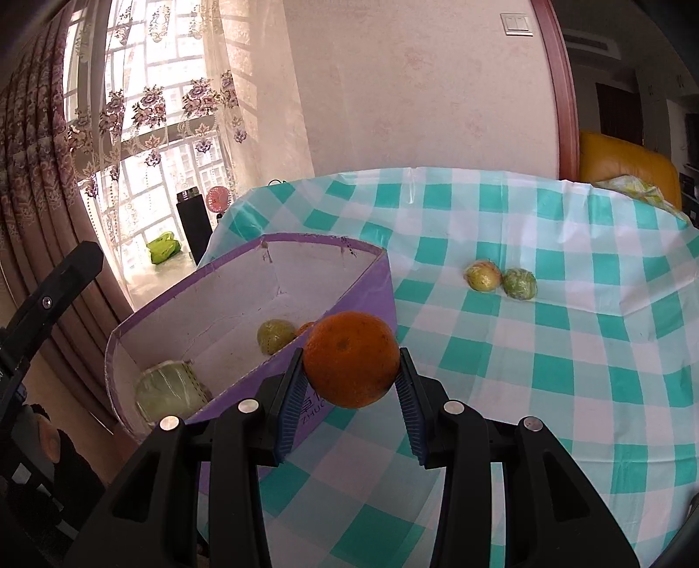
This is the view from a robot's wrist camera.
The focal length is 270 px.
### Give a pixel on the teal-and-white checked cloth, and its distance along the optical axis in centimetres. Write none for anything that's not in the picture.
(568, 349), 25.6 cm

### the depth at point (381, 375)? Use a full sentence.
From the look of it, point (381, 375) is 10.1 cm from the camera.

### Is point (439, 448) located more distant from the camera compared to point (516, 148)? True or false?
false

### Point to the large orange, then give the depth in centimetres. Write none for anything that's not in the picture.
(351, 358), 10.0 cm

